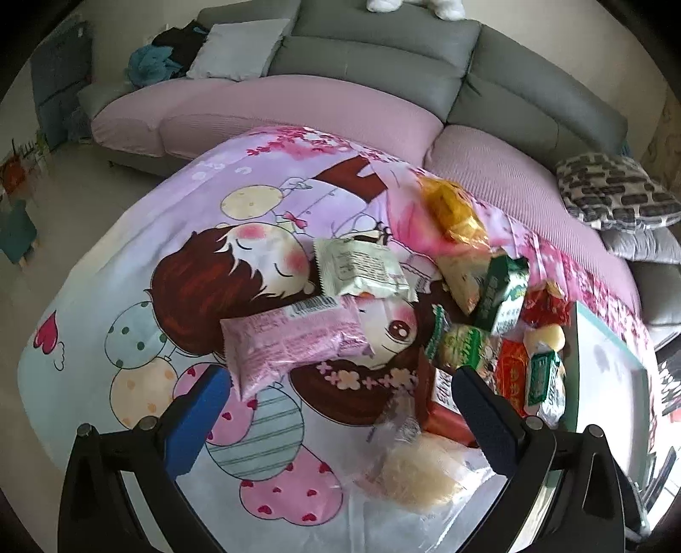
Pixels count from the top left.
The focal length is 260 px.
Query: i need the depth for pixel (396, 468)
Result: around 13.6 centimetres
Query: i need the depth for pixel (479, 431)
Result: around 7.7 centimetres
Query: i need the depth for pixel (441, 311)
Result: around 21.7 centimetres
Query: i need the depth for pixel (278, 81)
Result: around 63.9 centimetres
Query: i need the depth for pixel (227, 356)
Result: around 16.2 centimetres
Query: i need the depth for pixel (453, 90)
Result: around 67.9 centimetres
